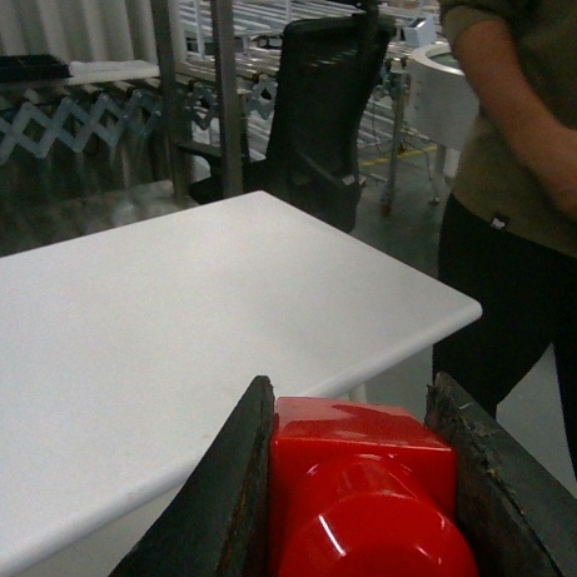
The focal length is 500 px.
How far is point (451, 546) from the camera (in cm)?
6.6
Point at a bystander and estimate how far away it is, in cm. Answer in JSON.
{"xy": [546, 140], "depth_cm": 52.3}
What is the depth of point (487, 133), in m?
0.64
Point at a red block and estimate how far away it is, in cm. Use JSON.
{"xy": [361, 478], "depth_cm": 7.4}
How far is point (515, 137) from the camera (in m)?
0.55
